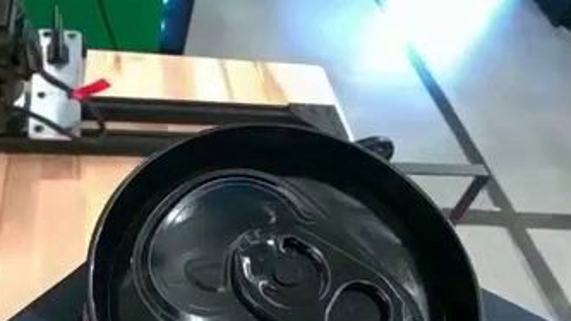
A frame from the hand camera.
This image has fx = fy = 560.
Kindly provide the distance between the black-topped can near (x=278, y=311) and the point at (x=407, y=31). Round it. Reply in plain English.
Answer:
~10 ft
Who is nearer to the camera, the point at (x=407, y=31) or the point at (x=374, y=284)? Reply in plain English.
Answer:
The closer one is the point at (x=374, y=284).
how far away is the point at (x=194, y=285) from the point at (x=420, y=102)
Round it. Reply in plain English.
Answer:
About 8 ft.
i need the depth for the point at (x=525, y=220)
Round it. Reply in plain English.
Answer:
7 ft from the camera.
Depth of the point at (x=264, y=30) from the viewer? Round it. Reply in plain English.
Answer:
Roughly 8 ft.
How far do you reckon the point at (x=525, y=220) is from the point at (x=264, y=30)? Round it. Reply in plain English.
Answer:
Roughly 4 ft in a straight line.
